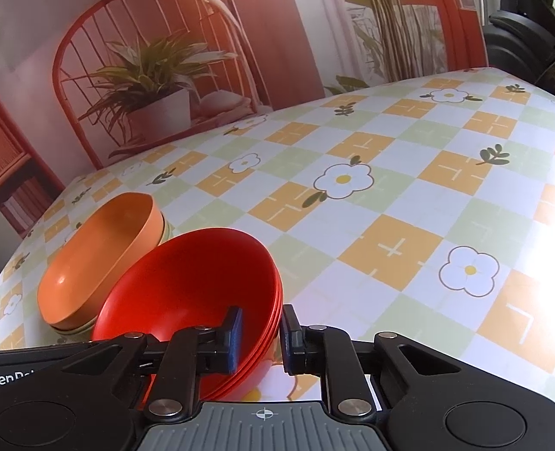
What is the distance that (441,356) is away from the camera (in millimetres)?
73

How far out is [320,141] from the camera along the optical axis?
1.209 feet

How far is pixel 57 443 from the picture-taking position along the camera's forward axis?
0.118ft

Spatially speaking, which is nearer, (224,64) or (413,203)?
(413,203)

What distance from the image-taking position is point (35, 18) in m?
0.396

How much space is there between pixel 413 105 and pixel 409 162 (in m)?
0.143

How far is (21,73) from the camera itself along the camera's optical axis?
1.504 ft

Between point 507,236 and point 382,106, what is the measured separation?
267 mm

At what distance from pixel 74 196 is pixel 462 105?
0.662 m

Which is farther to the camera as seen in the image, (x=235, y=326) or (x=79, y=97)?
(x=79, y=97)

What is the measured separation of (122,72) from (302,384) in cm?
62.9

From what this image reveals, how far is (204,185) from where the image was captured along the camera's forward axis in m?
0.376

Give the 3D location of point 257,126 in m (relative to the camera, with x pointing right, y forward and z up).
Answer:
(-0.030, 0.473, 0.150)

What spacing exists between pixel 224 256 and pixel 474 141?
0.276 metres

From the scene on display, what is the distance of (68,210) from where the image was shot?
19.30 inches

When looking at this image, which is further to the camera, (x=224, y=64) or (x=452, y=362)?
(x=224, y=64)

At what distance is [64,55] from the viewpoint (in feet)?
1.544

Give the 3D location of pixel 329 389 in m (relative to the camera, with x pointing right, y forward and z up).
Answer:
(0.012, 0.063, -0.035)

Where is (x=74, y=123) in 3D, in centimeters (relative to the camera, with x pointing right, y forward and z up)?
(-43.9, 57.8, 22.8)

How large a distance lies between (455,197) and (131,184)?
0.441 meters

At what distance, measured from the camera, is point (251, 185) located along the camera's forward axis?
342 millimetres

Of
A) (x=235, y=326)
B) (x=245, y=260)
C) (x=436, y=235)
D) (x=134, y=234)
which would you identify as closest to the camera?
(x=235, y=326)

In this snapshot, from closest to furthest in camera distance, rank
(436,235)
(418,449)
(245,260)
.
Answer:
(418,449), (245,260), (436,235)
